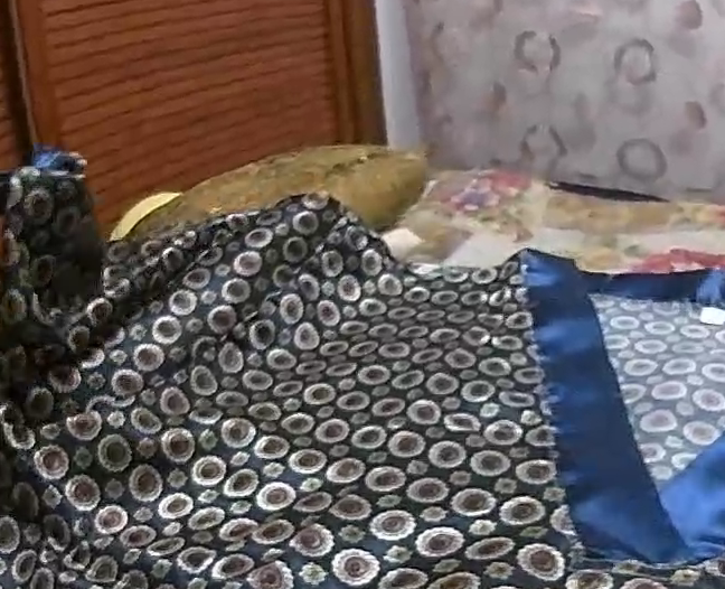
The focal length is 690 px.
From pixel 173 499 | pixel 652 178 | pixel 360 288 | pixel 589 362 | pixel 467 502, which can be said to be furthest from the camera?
pixel 652 178

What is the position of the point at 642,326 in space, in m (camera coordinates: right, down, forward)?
(0.148, 0.015, 0.346)

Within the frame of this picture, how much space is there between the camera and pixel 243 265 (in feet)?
1.234

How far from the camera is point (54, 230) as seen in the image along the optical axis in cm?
28.0

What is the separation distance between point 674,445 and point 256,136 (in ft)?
3.605

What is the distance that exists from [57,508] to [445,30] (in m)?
2.220

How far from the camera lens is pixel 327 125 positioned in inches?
55.18

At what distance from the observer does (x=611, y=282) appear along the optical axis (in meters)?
0.396

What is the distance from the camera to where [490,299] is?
38.9 cm

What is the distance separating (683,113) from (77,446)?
2.030 m

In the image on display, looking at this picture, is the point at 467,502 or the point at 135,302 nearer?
the point at 467,502

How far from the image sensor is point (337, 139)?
56.62 inches

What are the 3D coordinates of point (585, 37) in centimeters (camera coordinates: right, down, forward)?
(65.0, -82.5, 197.7)

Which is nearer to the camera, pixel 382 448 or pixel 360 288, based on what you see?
pixel 382 448

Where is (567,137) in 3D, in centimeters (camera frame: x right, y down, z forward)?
(64.1, -52.4, 213.2)

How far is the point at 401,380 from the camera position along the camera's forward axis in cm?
33.1

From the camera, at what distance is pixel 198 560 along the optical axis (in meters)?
0.241

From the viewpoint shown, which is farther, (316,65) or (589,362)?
(316,65)

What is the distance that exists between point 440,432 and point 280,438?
0.073 m

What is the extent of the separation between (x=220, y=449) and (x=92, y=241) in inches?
4.40

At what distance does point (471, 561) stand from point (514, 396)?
103 mm

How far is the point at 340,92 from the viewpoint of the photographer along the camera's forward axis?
1.420 m

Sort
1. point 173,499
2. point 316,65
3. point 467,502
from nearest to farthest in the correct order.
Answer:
1. point 467,502
2. point 173,499
3. point 316,65
